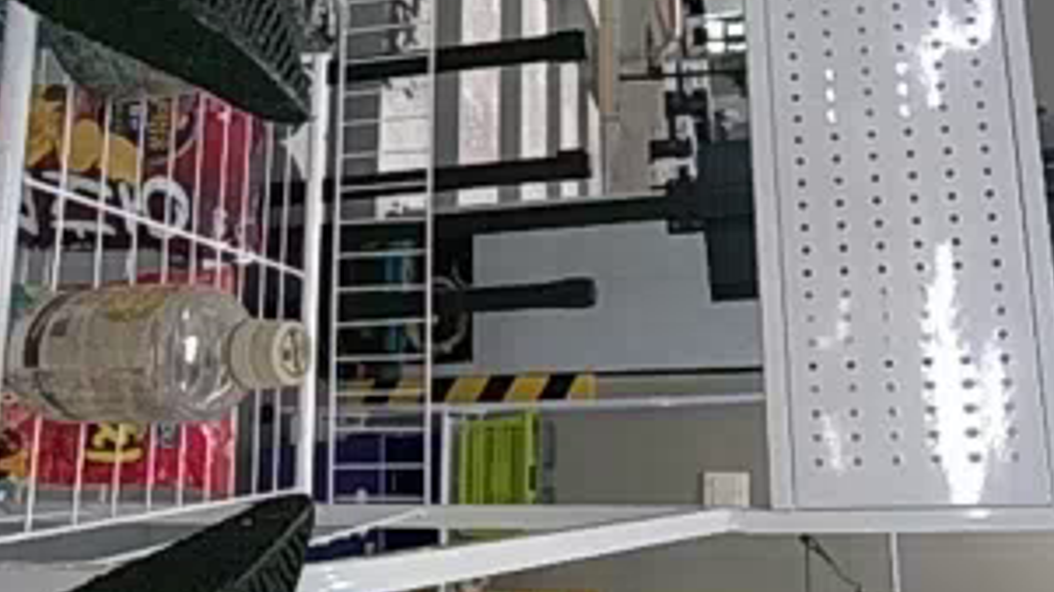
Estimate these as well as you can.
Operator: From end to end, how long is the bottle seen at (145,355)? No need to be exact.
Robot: 129 millimetres
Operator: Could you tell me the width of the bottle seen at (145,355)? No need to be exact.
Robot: 60 millimetres
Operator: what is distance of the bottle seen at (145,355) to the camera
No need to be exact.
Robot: 319 millimetres
